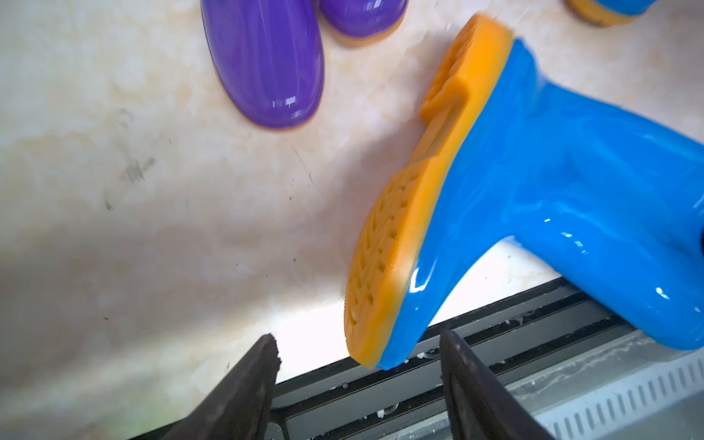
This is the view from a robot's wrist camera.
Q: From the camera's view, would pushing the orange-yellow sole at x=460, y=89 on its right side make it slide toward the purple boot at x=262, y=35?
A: yes
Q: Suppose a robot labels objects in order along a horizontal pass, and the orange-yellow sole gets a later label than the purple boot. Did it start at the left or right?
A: left
